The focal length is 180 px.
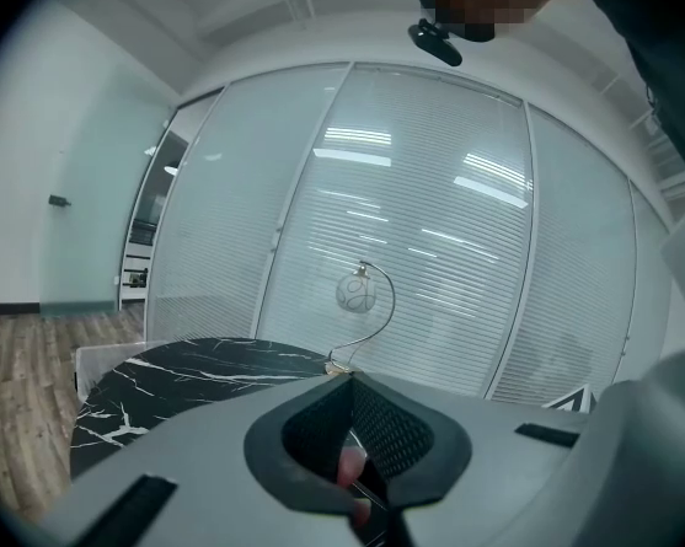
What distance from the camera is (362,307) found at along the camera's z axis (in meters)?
0.547

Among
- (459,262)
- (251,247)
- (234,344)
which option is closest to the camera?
(234,344)

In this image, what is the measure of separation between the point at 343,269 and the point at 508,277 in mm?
710

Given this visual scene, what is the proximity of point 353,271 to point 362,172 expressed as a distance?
1.470 feet

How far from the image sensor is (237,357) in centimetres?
53.2

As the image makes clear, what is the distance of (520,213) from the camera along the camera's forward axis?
2.009 ft

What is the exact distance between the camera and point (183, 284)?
96.5cm

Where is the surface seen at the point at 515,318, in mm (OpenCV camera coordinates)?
(717, 186, 578)

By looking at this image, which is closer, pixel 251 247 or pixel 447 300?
pixel 447 300

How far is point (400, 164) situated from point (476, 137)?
447mm

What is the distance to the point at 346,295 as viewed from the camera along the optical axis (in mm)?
547

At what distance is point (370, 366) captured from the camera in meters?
0.720

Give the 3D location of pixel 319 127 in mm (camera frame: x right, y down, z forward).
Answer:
(-129, -766, 829)

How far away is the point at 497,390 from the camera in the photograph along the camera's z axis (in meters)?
0.572

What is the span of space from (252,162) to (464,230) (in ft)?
3.694

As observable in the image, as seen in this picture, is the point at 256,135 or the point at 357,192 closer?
the point at 357,192

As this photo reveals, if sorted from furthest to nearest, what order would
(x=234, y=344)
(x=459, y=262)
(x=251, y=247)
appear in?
(x=251, y=247) → (x=459, y=262) → (x=234, y=344)

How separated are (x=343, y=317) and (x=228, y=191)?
947 millimetres

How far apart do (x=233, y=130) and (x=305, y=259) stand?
1.089 meters

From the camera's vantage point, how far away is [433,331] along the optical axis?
0.677 metres

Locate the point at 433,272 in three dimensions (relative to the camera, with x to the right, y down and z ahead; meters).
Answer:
(0.363, -0.006, 0.692)

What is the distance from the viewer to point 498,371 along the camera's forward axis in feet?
1.875

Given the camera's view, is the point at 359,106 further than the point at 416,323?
Yes
